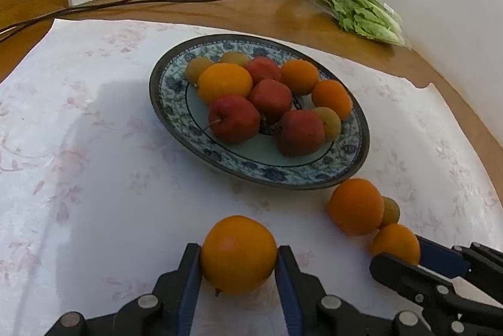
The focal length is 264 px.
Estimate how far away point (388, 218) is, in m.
0.151
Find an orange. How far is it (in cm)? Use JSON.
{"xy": [238, 260], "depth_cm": 10.4}
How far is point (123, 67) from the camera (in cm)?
19.9
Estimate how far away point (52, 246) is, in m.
0.113
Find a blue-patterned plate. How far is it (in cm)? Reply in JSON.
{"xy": [350, 153], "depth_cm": 18.4}
